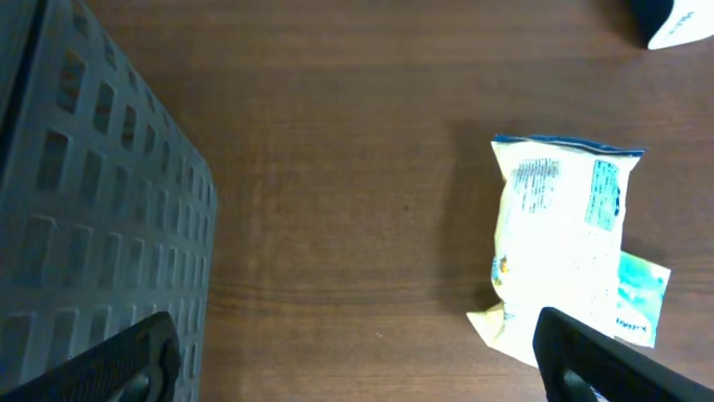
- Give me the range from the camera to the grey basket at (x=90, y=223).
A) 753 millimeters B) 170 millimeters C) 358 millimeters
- B) 170 millimeters
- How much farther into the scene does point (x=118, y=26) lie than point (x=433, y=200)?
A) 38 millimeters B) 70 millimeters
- B) 70 millimeters
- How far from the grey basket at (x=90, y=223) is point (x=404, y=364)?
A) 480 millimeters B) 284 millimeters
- B) 284 millimeters
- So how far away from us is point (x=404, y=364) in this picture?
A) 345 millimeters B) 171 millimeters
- A) 345 millimeters
